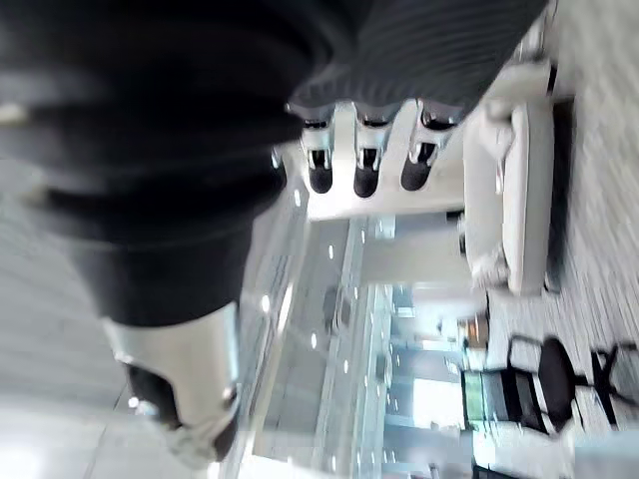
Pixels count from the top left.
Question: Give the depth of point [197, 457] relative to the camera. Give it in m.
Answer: Approximately 0.099 m

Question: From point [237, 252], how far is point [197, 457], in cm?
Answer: Approximately 7.6 cm

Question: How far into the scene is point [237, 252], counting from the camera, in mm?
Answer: Approximately 71 mm

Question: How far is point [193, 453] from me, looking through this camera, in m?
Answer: Approximately 0.099 m

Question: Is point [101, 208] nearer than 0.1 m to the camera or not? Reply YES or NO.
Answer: YES

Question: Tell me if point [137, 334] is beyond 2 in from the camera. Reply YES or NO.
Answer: YES

